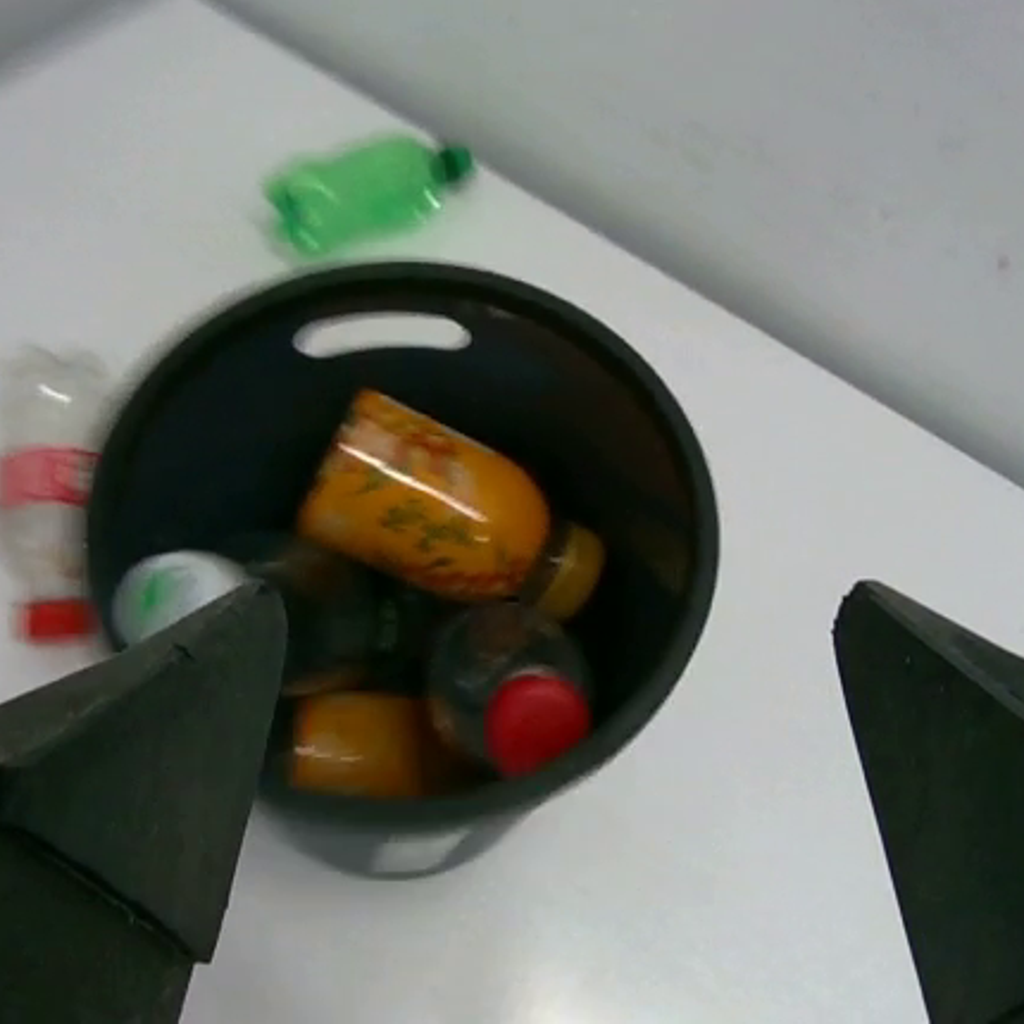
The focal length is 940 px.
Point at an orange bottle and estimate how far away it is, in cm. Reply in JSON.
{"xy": [422, 496], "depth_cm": 35.8}
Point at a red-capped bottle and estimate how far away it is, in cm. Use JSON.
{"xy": [532, 710], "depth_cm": 30.4}
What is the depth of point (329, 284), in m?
0.335
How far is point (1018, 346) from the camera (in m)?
0.591
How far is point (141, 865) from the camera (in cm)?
9.7
